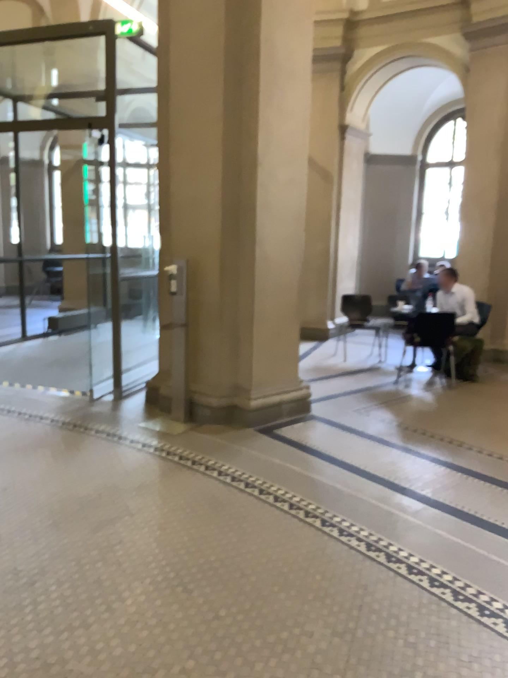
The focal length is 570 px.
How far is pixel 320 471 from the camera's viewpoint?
3.78 meters

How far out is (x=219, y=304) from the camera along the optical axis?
4.66m

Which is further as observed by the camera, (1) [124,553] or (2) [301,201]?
(2) [301,201]

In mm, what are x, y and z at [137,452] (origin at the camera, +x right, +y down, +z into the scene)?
(-824, 812, 4000)

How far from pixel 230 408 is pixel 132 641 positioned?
2637 millimetres

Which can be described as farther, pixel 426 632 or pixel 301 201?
pixel 301 201

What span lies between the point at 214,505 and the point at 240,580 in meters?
0.72

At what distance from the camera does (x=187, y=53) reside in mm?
4449

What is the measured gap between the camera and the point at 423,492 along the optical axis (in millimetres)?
3502

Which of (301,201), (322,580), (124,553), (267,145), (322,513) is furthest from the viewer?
(301,201)

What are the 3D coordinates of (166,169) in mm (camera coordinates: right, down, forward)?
(-738, -1397, 4762)

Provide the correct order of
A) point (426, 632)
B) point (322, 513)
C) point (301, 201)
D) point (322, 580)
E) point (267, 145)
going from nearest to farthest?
point (426, 632), point (322, 580), point (322, 513), point (267, 145), point (301, 201)

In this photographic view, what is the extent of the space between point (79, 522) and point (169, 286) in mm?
2309

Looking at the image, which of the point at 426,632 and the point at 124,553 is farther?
the point at 124,553

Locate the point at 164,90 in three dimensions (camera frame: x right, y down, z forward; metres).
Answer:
(-0.74, -2.00, 4.63)

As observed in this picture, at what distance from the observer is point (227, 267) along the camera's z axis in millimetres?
4590

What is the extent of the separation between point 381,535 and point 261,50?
3.48 m

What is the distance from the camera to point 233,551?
9.15ft

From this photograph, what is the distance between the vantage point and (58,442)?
4.16 meters

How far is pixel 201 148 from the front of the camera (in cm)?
451

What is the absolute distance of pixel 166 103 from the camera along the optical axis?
464 cm

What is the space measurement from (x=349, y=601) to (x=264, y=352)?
2.53 metres

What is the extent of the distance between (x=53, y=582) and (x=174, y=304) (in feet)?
8.80
